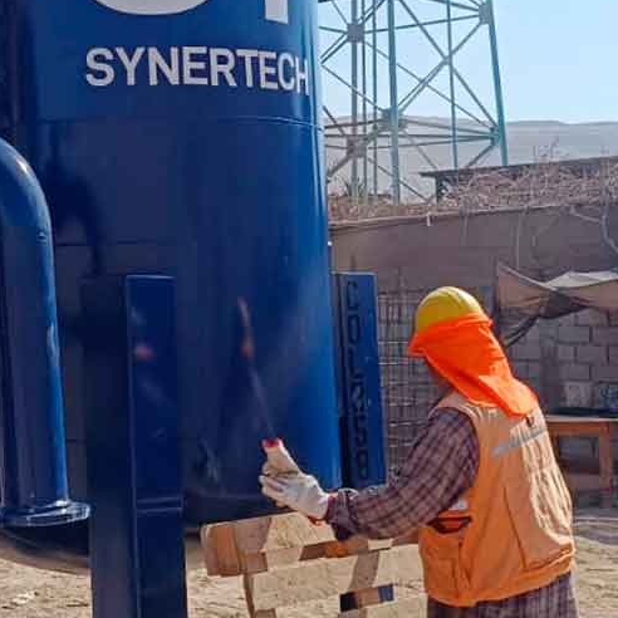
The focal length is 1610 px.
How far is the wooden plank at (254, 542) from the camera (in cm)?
475.4
